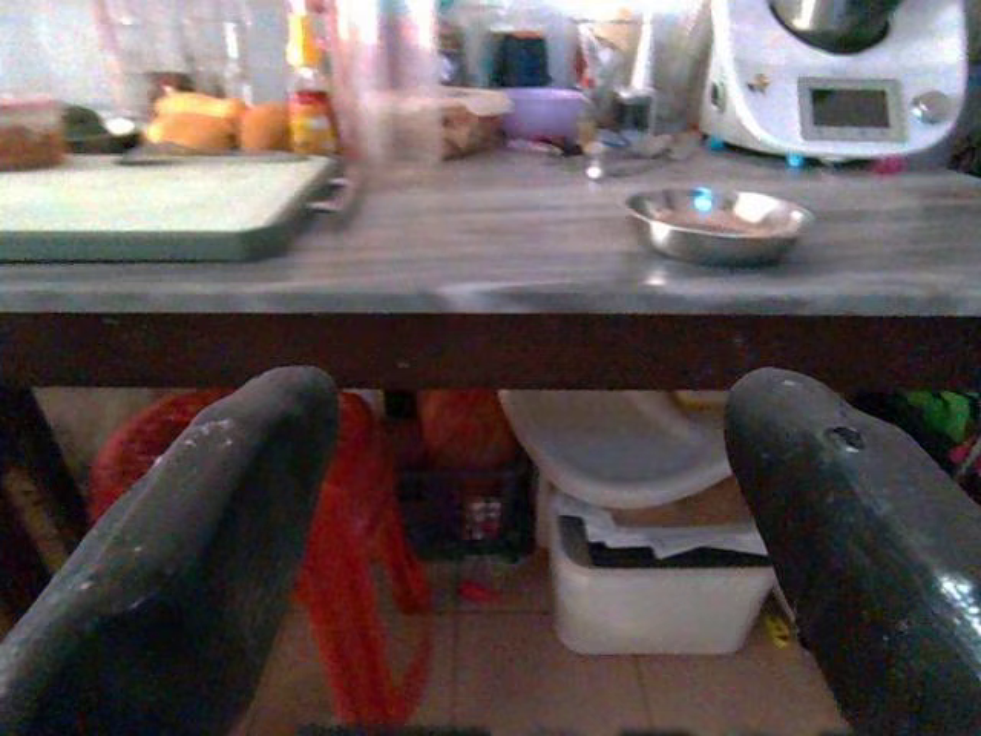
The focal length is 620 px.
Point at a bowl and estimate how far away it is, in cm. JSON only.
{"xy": [682, 236], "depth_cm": 42.4}
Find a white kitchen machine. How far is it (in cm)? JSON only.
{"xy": [833, 80], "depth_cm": 74.1}
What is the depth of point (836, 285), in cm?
41.5
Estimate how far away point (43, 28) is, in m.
0.836
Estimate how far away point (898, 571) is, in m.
0.060
